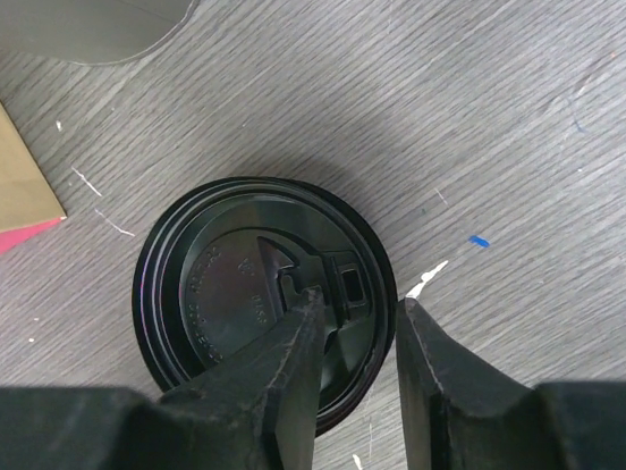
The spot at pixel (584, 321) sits 18.1 cm from the camera.
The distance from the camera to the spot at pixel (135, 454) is 3.8 cm.
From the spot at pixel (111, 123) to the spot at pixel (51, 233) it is 5.9 cm.
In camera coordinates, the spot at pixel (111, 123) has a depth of 21.2 cm.
